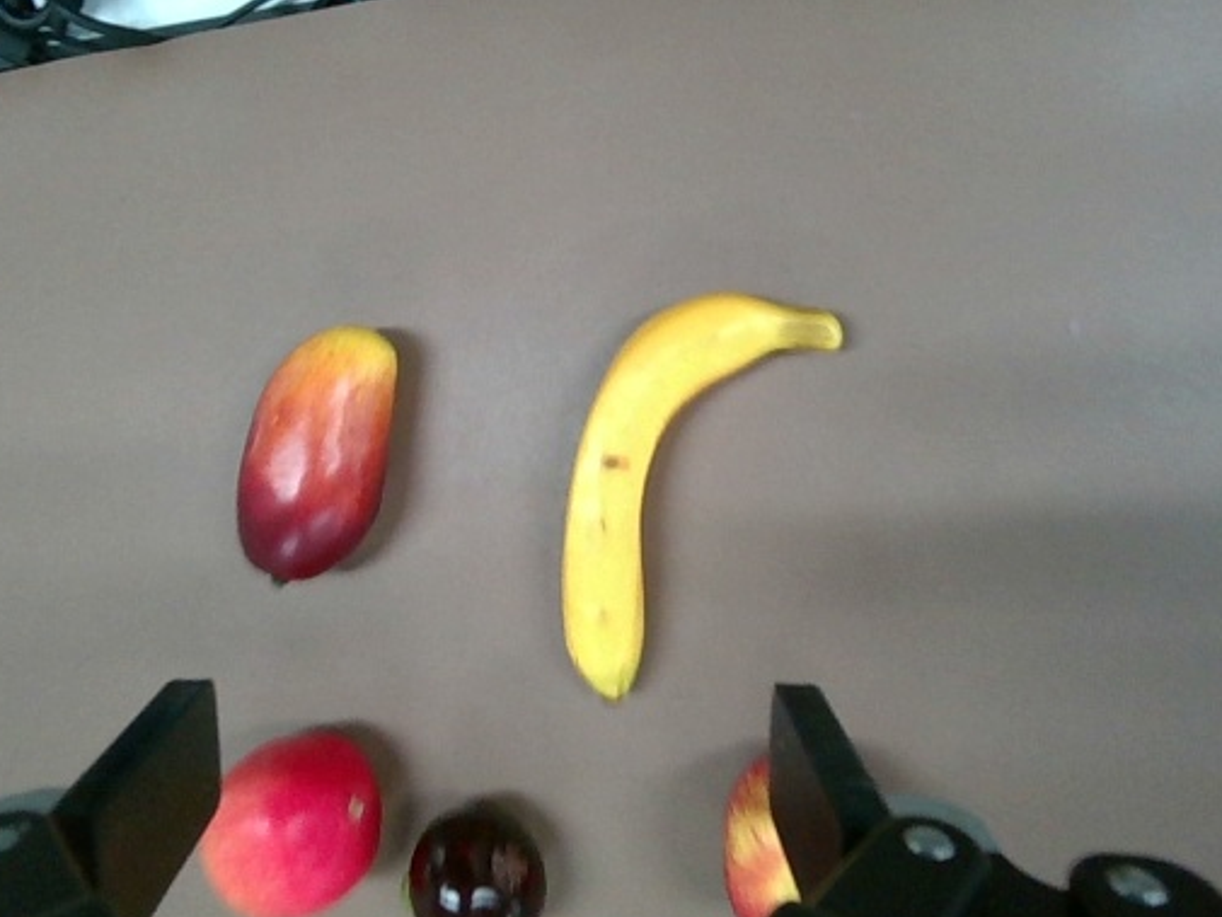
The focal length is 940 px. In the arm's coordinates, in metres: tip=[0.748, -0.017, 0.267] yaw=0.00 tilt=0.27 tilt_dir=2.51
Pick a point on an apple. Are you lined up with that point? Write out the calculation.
Apple: at (756, 881)
Where the gripper would land: (662, 554)
Gap right in the picture ≈ 0.039 m
Gap up in the picture ≈ -0.116 m
Picture right, in the arm's axes = (cos(yaw), sin(yaw)) = (cos(0.00), sin(0.00)) = (1.000, 0.000)
Picture up, in the arm's axes = (-sin(yaw), cos(yaw)) = (0.000, 1.000)
Move = gap right * picture right + gap up * picture up = 0.039 * (1.000, 0.000) + (-0.116) * (0.000, 1.000) = (0.039, -0.116) m
New position = tip + move = (0.748, -0.017) + (0.039, -0.116) = (0.787, -0.133) m
Length of the move = sqrt(0.039^2 + (-0.116)^2) = 0.122 m
Lined up (within 0.02 m)? 0.122 >= 0.02, so no
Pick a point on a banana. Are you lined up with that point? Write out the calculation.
Banana: at (698, 342)
Where the gripper would land: (662, 554)
Gap right in the picture ≈ 0.021 m
Gap up in the picture ≈ 0.092 m
Picture right, in the arm's axes = (cos(yaw), sin(yaw)) = (cos(0.00), sin(0.00)) = (1.000, 0.000)
Picture up, in the arm's axes = (-sin(yaw), cos(yaw)) = (0.000, 1.000)
Move = gap right * picture right + gap up * picture up = 0.021 * (1.000, 0.000) + 0.092 * (0.000, 1.000) = (0.021, 0.092) m
New position = tip + move = (0.748, -0.017) + (0.021, 0.092) = (0.769, 0.075) m
Length of the move = sqrt(0.021^2 + 0.092^2) = 0.094 m
Lined up (within 0.02 m)? 0.094 >= 0.02, so no
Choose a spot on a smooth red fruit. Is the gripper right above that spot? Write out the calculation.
Smooth red fruit: at (315, 453)
Where the gripper would land: (662, 554)
Gap right in the picture ≈ -0.144 m
Gap up in the picture ≈ 0.048 m
Picture right, in the arm's axes = (cos(yaw), sin(yaw)) = (cos(0.00), sin(0.00)) = (1.000, 0.000)
Picture up, in the arm's axes = (-sin(yaw), cos(yaw)) = (0.000, 1.000)
Move = gap right * picture right + gap up * picture up = -0.144 * (1.000, 0.000) + 0.048 * (0.000, 1.000) = (-0.144, 0.048) m
New position = tip + move = (0.748, -0.017) + (-0.144, 0.048) = (0.604, 0.031) m
Length of the move = sqrt((-0.144)^2 + 0.048^2) = 0.152 m
Lined up (within 0.02 m)? 0.152 >= 0.02, so no
